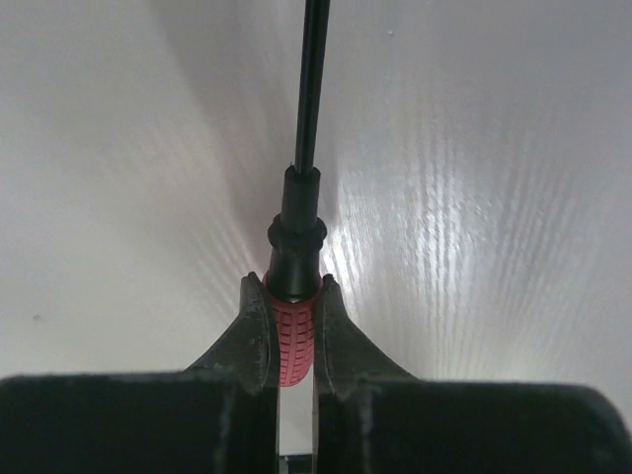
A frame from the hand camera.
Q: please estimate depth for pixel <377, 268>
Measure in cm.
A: Roughly 17.5 centimetres.
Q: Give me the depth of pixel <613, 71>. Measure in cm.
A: Roughly 11.4 centimetres.
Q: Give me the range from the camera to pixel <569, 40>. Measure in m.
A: Roughly 0.108 metres.
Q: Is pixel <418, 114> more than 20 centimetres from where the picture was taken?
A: No.
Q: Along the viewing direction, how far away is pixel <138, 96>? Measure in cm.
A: Roughly 11.6 centimetres.
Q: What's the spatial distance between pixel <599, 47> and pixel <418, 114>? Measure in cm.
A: Roughly 4.7 centimetres.
